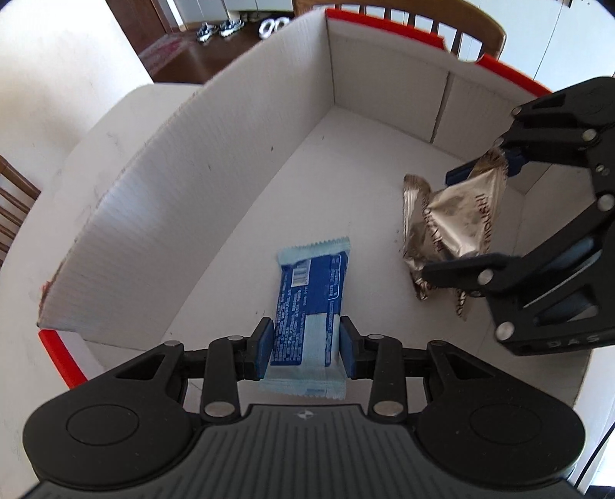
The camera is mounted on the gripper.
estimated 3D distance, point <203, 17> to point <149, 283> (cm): 277
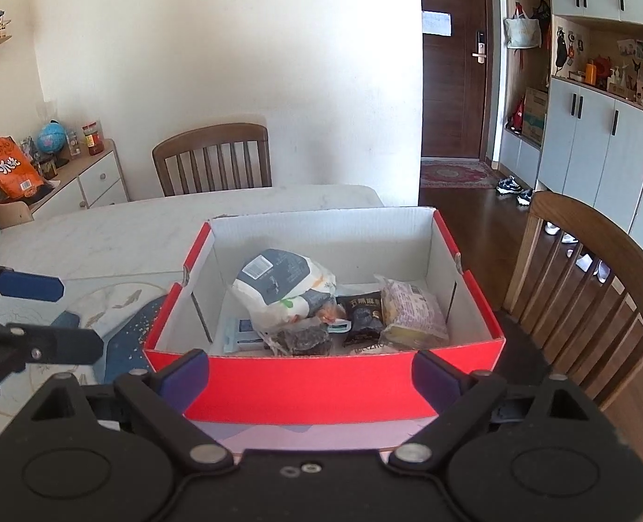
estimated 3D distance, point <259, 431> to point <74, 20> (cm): 165
